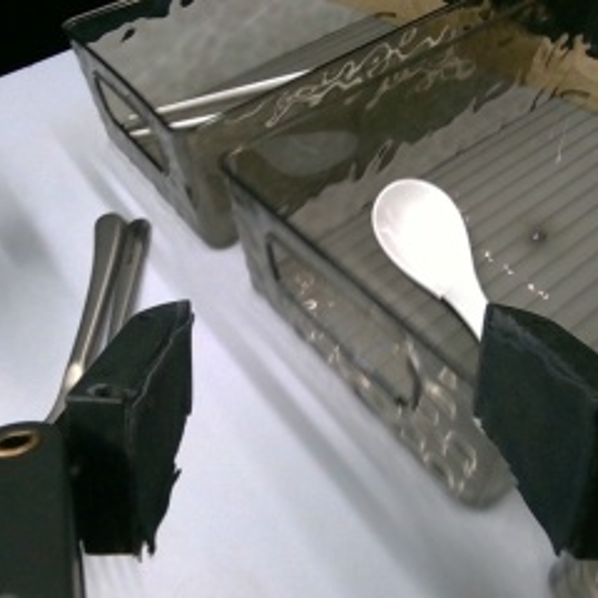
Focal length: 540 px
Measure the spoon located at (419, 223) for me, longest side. Roughly 6.8 cm
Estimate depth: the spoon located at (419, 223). Roughly 25.9 cm
